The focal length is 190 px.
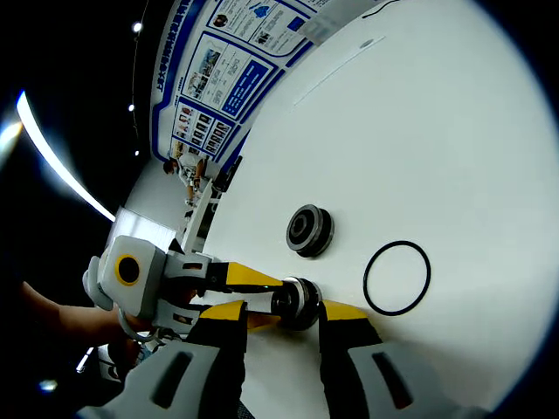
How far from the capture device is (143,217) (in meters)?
3.457

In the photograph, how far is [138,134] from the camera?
2.778 meters

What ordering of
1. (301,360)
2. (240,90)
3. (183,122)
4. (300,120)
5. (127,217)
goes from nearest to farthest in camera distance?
(301,360) → (300,120) → (240,90) → (183,122) → (127,217)

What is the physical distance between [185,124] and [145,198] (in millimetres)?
2182

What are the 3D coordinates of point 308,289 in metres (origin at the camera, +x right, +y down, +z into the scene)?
(0.018, 0.053, 0.124)

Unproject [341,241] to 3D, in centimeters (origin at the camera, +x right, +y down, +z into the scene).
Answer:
(4.4, 1.9, 13.3)

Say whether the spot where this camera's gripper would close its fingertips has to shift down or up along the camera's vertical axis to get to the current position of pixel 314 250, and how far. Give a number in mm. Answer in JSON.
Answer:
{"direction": "up", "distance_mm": 34}

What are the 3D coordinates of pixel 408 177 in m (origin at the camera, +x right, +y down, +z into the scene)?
(0.084, -0.026, 0.102)

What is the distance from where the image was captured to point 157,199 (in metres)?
3.679

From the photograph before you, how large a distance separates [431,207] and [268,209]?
216 mm

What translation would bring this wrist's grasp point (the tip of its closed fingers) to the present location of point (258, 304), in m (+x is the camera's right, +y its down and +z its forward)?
(-0.032, 0.038, 0.064)

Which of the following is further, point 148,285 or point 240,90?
point 240,90

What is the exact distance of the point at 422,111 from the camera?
100 mm

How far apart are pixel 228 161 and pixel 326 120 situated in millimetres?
3676

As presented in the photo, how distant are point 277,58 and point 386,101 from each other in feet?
7.126

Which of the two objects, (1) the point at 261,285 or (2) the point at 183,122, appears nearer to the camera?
(1) the point at 261,285

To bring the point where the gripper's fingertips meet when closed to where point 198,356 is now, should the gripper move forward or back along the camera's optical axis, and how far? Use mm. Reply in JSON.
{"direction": "back", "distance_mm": 80}

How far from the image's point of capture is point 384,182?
0.119 metres

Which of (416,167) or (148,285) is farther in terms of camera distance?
(148,285)

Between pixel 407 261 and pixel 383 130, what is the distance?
0.380ft

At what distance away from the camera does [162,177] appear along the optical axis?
12.495 ft

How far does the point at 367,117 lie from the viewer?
0.523 ft

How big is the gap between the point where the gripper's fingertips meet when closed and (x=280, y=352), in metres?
0.058

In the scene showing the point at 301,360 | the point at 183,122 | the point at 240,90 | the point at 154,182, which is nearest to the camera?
the point at 301,360

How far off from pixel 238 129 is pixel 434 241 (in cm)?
310.7

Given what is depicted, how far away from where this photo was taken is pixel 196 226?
1.936 metres

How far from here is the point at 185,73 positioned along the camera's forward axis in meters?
1.716
